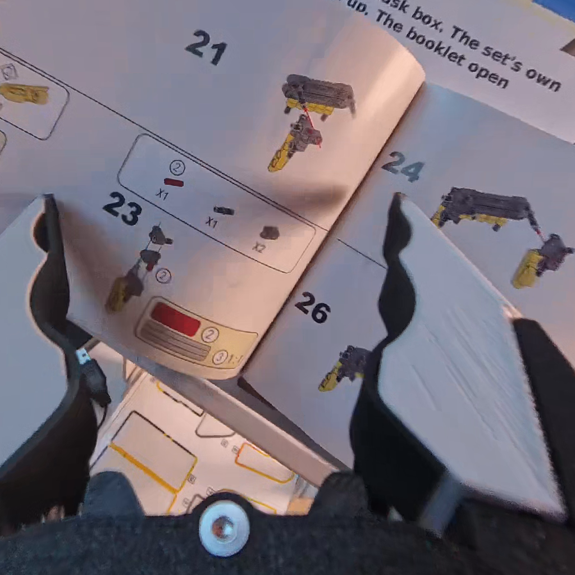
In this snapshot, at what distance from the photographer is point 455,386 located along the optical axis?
7.9 cm

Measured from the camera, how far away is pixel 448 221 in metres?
0.159

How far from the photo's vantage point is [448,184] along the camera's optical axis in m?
0.157

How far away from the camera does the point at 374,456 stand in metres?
0.079

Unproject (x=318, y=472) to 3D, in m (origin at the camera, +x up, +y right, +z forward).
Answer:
(-0.063, 0.009, 0.170)

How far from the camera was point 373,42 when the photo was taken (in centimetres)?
14.2

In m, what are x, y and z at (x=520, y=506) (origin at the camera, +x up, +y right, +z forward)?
(-0.027, 0.029, 0.066)

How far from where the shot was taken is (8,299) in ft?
0.273

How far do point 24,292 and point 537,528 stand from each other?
9.0cm

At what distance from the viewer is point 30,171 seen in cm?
13.1

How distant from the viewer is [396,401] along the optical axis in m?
0.076

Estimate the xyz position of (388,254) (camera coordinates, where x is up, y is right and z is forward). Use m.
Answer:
(0.010, 0.026, 0.127)

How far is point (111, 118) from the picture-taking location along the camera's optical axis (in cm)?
13.2
